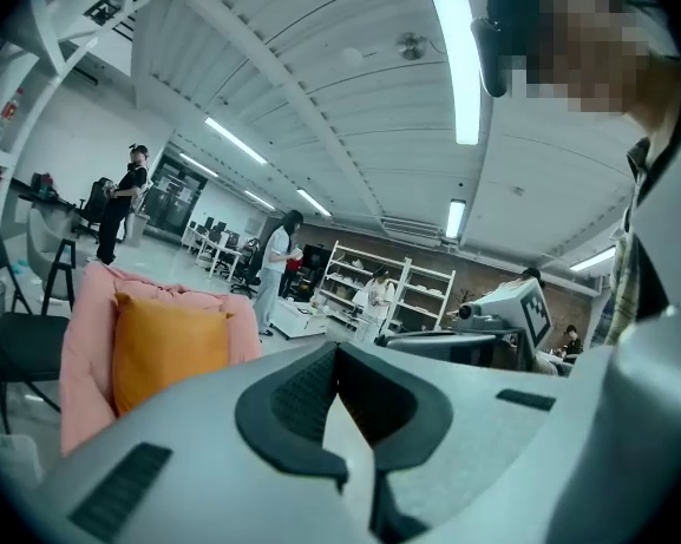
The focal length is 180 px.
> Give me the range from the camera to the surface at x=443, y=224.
Approximately 11.5 feet
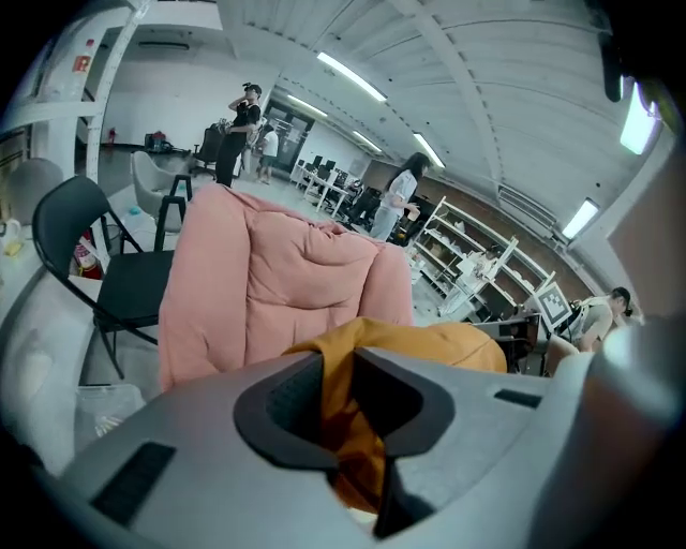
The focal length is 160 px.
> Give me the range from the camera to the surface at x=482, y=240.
Approximately 10.1 feet
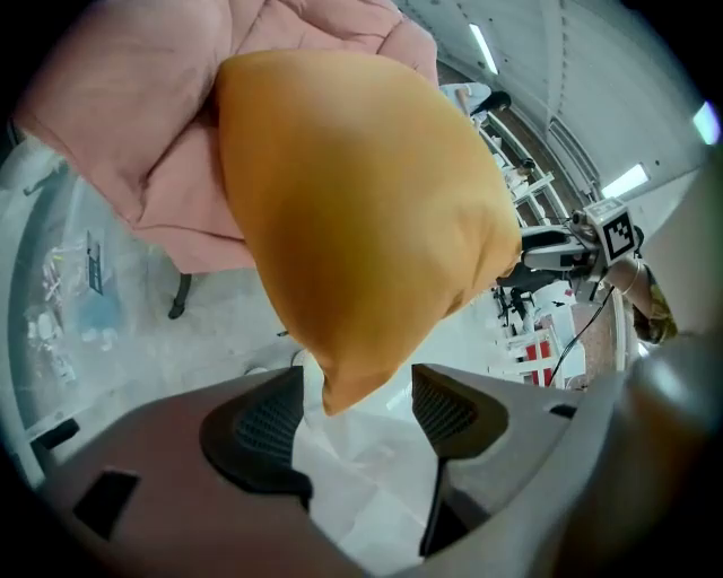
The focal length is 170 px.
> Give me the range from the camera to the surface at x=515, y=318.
Approximately 8.4 feet
